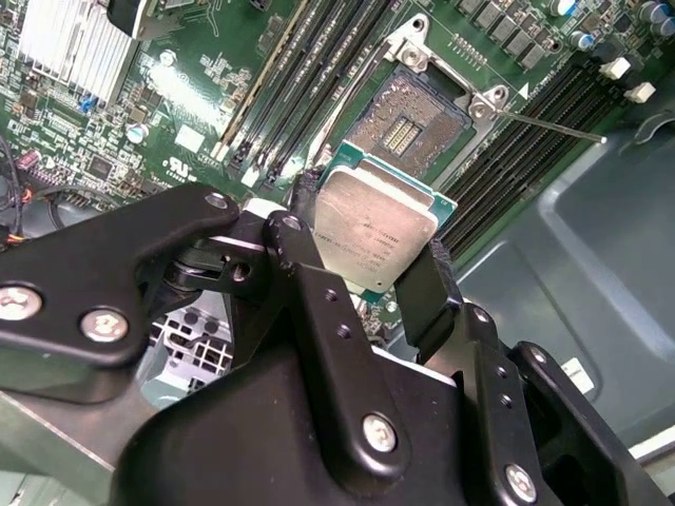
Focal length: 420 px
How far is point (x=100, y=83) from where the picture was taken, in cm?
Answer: The camera is 20.8 centimeters from point (x=100, y=83).
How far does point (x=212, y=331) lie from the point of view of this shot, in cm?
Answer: Close to 32.1 centimeters.
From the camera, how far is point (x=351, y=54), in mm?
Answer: 204 millimeters or so.
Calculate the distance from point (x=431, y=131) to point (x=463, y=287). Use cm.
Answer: Roughly 10.4 centimeters in a straight line.
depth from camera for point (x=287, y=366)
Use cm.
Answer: Roughly 7.5 centimeters.
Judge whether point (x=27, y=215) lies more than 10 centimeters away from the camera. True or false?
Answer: True
